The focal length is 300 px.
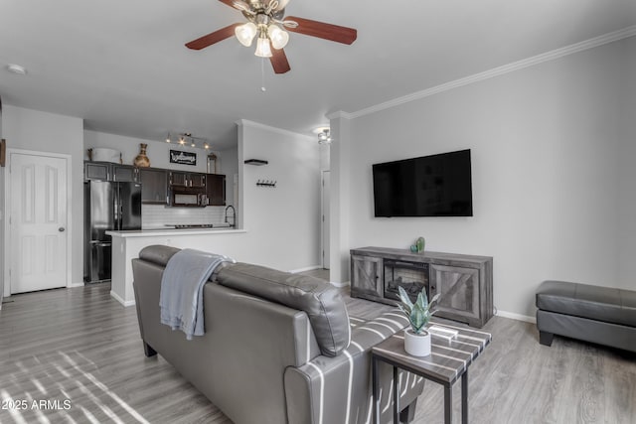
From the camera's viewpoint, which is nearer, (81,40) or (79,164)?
(81,40)

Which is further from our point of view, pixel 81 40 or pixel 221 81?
pixel 221 81

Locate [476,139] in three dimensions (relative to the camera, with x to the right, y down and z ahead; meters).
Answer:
(1.84, -0.84, 3.52)

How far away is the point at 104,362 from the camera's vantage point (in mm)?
2357

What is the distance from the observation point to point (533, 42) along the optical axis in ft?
9.30

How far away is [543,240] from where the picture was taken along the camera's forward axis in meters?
3.08

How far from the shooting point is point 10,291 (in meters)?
4.33

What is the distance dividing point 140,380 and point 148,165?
16.2 ft

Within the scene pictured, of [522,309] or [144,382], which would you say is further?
[522,309]

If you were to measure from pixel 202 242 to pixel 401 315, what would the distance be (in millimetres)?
3604

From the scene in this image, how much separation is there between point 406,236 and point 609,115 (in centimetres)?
233

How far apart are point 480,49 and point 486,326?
275cm

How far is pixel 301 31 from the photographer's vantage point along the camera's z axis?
2014mm

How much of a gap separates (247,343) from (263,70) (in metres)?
2.94

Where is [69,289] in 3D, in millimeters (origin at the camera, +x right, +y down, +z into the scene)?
(-3854, 1200, 4691)

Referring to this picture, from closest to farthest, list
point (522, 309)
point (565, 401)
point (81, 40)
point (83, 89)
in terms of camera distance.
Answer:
point (565, 401) → point (81, 40) → point (522, 309) → point (83, 89)

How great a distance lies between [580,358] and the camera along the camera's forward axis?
236cm

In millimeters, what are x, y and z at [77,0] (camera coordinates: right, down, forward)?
(-1772, -1557, 2229)

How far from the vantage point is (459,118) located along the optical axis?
12.0 feet

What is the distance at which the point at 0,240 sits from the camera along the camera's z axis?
3896 mm

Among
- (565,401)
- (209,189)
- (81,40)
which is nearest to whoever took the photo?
(565,401)

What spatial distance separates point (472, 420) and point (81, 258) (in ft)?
18.7

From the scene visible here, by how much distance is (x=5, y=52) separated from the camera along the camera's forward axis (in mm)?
2932
